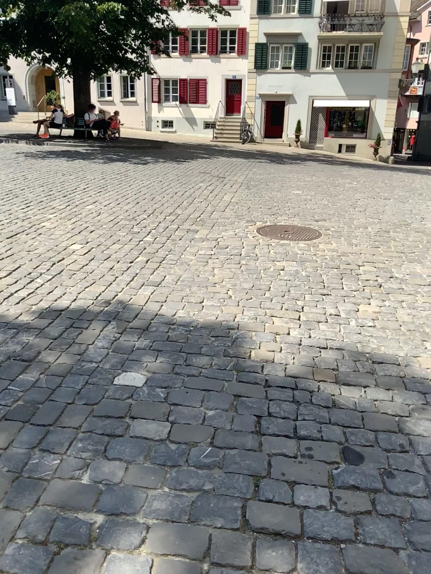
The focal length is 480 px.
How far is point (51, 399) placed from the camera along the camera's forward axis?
2.43 metres

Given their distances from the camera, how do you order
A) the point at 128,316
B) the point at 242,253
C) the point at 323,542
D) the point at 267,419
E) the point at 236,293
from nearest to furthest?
1. the point at 323,542
2. the point at 267,419
3. the point at 128,316
4. the point at 236,293
5. the point at 242,253

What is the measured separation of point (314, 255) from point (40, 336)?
2.78 metres

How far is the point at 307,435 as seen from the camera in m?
2.24

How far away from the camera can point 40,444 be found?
212 centimetres

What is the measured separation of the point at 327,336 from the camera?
321cm

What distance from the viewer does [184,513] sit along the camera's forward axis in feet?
5.84

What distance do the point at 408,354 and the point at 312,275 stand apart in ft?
4.57

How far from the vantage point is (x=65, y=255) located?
4.59 meters

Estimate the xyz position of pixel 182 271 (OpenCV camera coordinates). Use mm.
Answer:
(-309, -125, 4285)

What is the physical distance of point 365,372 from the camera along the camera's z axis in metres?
2.79

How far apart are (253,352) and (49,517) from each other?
153 centimetres

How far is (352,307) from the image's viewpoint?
3.67 metres

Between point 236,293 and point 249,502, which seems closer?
point 249,502

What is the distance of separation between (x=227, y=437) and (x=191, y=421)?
0.20 m

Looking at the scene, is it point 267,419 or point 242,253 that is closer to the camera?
point 267,419

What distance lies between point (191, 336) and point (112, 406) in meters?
0.85

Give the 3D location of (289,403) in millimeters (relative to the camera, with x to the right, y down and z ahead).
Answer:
(376, 609, 2467)

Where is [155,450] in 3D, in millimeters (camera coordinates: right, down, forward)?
(-270, 727, 2105)

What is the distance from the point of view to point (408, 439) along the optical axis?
2.24 meters

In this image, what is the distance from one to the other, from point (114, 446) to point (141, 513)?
0.41 metres

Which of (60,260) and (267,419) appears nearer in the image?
(267,419)

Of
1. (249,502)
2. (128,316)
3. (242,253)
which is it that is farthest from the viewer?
(242,253)
